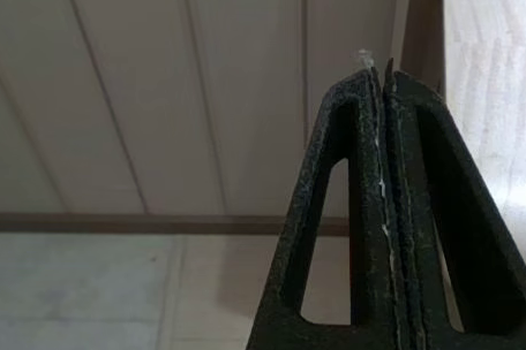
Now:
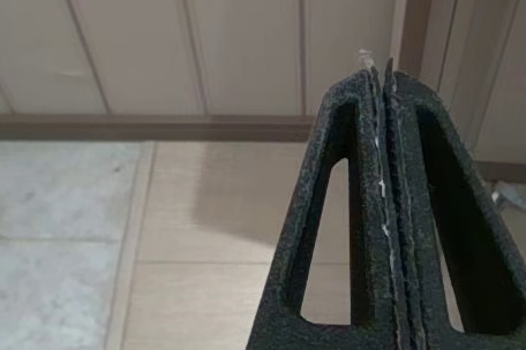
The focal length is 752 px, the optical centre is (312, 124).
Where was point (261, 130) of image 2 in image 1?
[271, 227]
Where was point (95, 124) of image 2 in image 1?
[135, 221]
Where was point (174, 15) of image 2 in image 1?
[204, 150]
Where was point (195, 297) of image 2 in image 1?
out of view
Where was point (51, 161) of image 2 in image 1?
[99, 252]
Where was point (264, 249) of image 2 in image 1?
hidden
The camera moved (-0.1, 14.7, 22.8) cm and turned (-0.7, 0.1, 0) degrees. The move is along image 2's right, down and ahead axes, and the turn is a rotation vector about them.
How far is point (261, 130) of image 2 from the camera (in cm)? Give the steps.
Match in image 1: (271, 227)
Lens distortion: small
Corrected for the turn = (271, 227) rotated by (0.7, -0.1, 0) degrees = (270, 218)
Shift in y = 218 - 130 = 88 px
Pixels from centre = 218 - 124 = 94 px
Depth = (focal length * move down - pixels from centre * move ahead) / shift = (752 * 14.7 - 94 * 22.8) / 88 = (11054.4 - 2143.2) / 88 = 8911.2 / 88 = 101.3 cm
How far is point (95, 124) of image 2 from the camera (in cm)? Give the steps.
Match in image 1: (135, 221)
Lens distortion: small
Corrected for the turn = (135, 221) rotated by (0.7, -0.1, 0) degrees = (134, 212)
Shift in y = 212 - 124 = 88 px
Pixels from centre = 212 - 124 = 88 px
Depth = (focal length * move down - pixels from centre * move ahead) / shift = (752 * 14.7 - 88 * 22.8) / 88 = (11054.4 - 2006.4) / 88 = 9048 / 88 = 102.8 cm
